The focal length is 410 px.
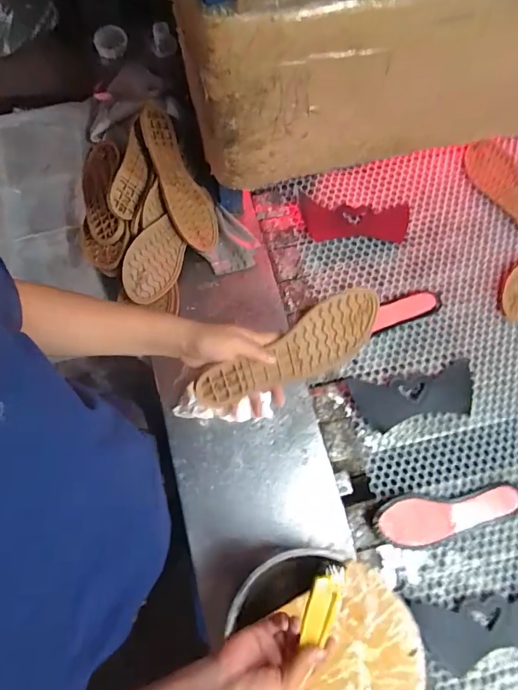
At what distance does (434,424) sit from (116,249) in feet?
1.947

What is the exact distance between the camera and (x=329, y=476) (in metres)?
0.652

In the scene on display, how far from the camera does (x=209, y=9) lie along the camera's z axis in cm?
40.2

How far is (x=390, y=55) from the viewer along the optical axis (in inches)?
18.99

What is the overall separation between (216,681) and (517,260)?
792 mm

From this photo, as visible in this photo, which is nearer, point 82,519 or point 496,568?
point 82,519

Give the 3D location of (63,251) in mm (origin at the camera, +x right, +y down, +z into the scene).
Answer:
(-345, -165, 693)

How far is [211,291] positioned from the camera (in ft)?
2.314

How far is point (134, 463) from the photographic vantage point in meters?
0.396

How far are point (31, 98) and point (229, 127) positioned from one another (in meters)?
0.768

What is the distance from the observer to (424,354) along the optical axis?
2.361 feet

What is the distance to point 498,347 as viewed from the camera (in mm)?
728

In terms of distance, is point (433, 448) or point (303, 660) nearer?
point (303, 660)

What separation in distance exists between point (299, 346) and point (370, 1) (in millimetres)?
368

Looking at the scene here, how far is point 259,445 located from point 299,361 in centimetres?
20.8

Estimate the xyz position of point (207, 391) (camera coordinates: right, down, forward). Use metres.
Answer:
(-0.063, 0.055, 0.480)

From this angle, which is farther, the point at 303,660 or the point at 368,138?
the point at 368,138

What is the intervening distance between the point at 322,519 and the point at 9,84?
1.213 m

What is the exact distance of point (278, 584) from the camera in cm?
58.5

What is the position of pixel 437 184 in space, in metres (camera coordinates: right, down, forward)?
(0.345, -0.312, 0.810)

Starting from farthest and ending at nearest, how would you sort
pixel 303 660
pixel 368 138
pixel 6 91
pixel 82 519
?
pixel 6 91, pixel 368 138, pixel 303 660, pixel 82 519

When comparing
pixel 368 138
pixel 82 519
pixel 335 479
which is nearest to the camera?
pixel 82 519

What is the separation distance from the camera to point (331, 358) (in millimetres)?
517
